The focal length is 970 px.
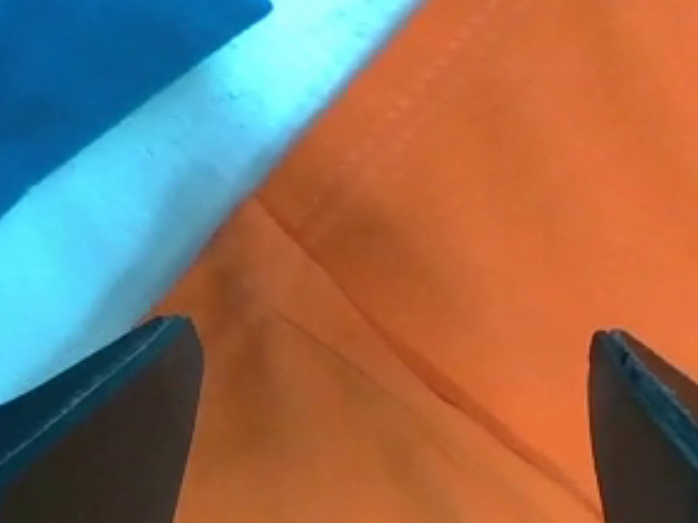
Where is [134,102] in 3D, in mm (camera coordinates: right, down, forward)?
(-39, -29, 180)

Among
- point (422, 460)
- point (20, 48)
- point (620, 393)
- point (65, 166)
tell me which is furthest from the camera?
point (422, 460)

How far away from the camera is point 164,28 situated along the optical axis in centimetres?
17.1

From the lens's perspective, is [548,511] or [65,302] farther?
[548,511]

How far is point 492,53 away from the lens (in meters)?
0.209

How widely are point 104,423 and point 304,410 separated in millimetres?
110

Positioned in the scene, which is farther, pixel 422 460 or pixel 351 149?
pixel 422 460

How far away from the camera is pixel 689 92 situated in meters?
0.227

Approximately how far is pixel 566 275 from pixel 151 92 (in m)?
0.108

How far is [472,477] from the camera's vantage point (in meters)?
0.239

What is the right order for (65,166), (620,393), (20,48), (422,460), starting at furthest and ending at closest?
(422,460) > (65,166) > (20,48) > (620,393)

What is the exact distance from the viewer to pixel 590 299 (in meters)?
0.236

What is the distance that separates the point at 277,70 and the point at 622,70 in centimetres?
8.1

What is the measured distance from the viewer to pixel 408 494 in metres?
0.234

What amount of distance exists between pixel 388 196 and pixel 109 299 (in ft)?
0.204

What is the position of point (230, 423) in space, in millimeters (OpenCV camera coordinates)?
(-25, 35, 215)

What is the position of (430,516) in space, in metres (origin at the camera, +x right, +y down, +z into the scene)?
(0.020, 0.062, 0.239)

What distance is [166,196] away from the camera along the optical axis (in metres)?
0.199

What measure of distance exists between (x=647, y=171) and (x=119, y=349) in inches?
5.73

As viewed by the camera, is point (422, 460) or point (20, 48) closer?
point (20, 48)

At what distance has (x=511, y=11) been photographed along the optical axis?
0.681 ft

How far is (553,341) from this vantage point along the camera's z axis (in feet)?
0.774

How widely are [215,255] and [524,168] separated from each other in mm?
72
